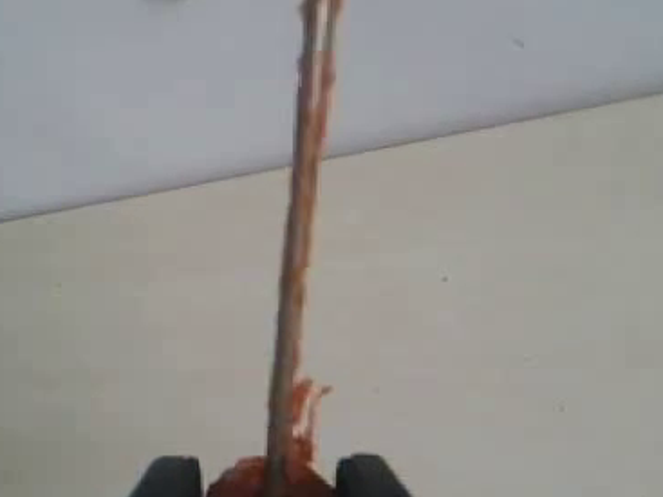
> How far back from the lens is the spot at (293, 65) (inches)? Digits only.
13.3
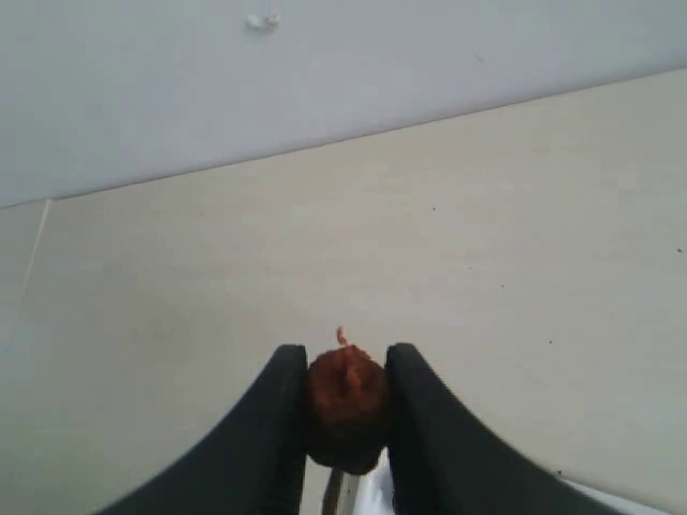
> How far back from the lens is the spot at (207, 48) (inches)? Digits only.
12.4
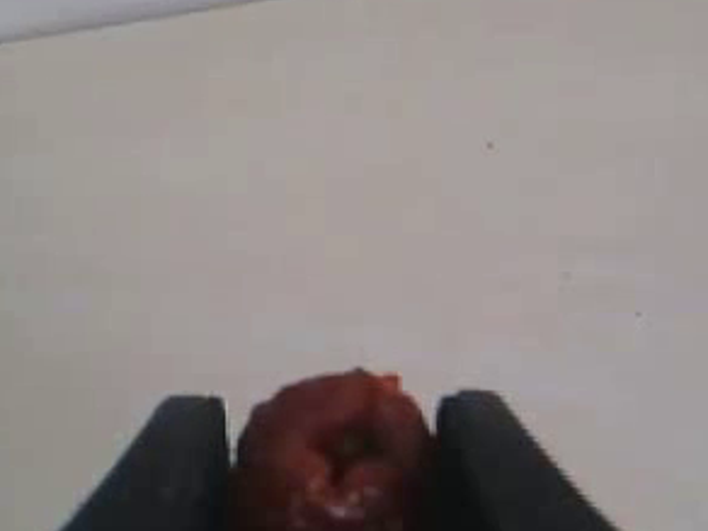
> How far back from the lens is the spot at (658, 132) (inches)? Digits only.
12.6
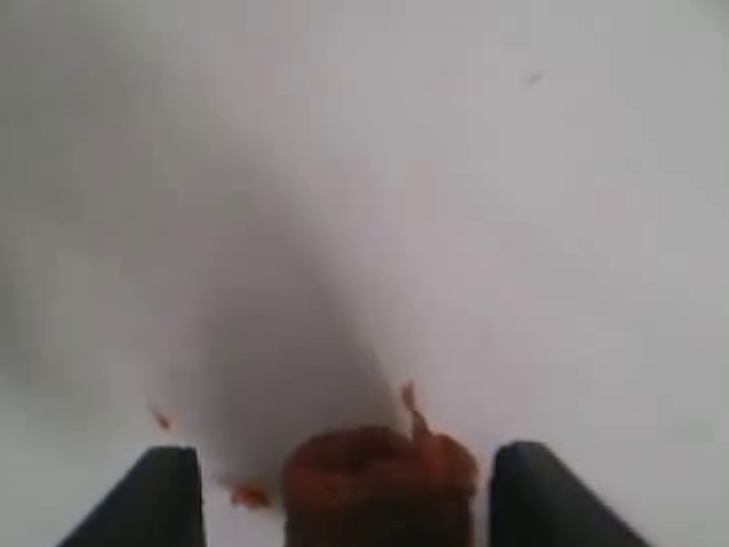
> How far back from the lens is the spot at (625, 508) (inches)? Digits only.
5.7
